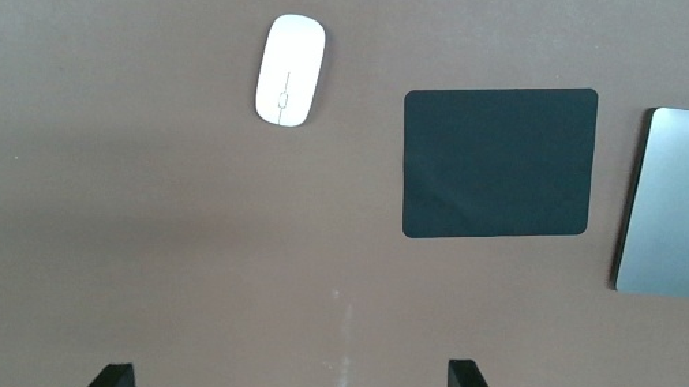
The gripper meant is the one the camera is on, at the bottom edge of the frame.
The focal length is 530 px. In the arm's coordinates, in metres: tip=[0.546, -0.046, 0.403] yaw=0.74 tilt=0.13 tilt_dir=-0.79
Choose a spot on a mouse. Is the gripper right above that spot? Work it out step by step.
Mouse: at (298, 37)
Going straight down, the gripper lands at: (315, 146)
Offset right in the picture ≈ -0.015 m
Offset up in the picture ≈ 0.114 m
Picture right, in the arm's axes = (cos(yaw), sin(yaw)) = (cos(0.74), sin(0.74)) = (0.738, 0.674)
Picture up, in the arm's axes = (-sin(yaw), cos(yaw)) = (-0.674, 0.738)
Move = offset right × picture right + offset up × picture up = -0.015 × (0.738, 0.674) + 0.114 × (-0.674, 0.738) = (-0.088, 0.074) m
New position = tip + move = (0.546, -0.046) + (-0.088, 0.074) = (0.458, 0.028) m
Distance to move = √((-0.088)² + 0.074²) = 0.115 m
Lined up (within 0.02 m)? 0.115 ≥ 0.02, so no
